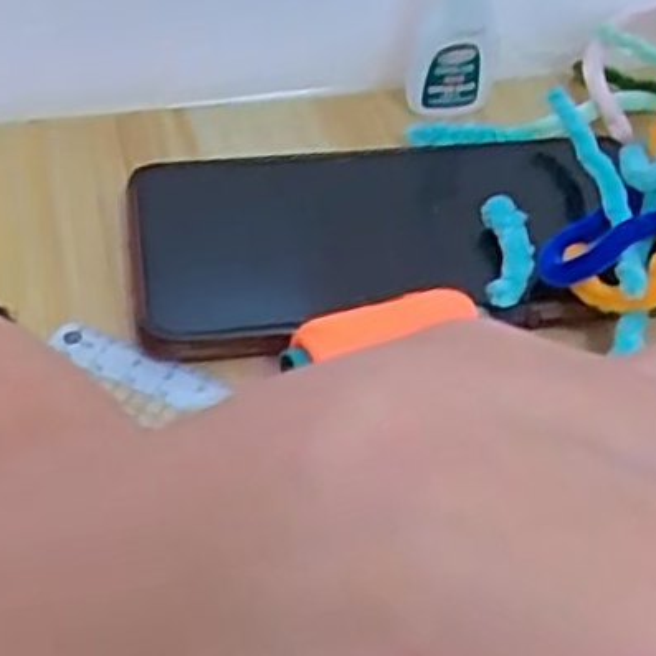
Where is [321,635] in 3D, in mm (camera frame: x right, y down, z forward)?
(0, 23, 83)

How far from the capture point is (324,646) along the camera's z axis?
3.28 inches

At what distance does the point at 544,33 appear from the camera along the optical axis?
0.416 m

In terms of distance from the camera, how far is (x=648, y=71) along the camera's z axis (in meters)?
0.390

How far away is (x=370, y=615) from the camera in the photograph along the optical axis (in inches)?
3.19

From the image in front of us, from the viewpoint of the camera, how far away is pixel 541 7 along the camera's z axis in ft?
1.313

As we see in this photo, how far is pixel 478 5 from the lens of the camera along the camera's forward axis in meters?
0.383

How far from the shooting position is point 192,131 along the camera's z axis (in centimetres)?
38.3

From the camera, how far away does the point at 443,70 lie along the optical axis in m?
0.369

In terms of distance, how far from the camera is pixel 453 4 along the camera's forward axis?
1.240 ft

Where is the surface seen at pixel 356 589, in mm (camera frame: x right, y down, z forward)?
(2, 19, 82)
